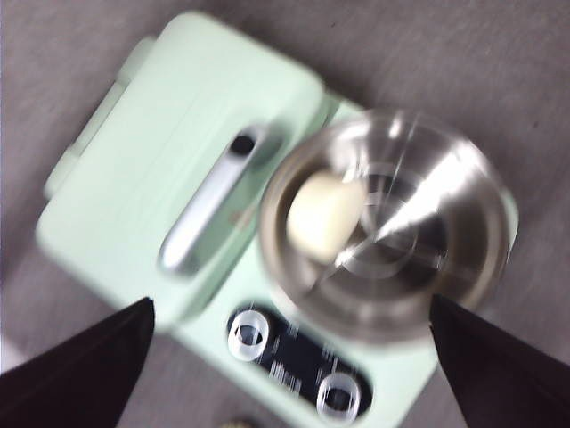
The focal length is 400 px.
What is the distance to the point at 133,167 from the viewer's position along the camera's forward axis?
0.332m

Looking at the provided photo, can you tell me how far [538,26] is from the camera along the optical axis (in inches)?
15.16

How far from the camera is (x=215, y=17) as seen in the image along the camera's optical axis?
0.437 metres

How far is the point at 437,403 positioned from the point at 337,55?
13.58 inches

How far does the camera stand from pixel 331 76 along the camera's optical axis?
0.411m

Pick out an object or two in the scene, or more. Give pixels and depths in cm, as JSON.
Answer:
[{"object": "smooth bun", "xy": [325, 215], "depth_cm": 25.7}, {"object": "steamer", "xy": [463, 268], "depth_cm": 26.1}]

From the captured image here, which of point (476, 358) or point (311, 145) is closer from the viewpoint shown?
point (476, 358)

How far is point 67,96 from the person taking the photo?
452mm

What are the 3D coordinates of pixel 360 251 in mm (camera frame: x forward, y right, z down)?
(284, 48, 28)

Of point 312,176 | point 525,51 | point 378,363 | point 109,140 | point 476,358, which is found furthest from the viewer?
point 525,51

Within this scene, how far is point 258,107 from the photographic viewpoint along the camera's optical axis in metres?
0.318

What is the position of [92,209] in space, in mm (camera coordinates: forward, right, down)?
(334, -165, -3)

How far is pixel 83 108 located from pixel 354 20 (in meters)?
0.308

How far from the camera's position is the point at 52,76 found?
0.459 metres

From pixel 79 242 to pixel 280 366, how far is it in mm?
195

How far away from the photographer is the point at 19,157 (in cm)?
45.2

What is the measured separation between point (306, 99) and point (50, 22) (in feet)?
1.168

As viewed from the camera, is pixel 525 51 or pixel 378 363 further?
pixel 525 51
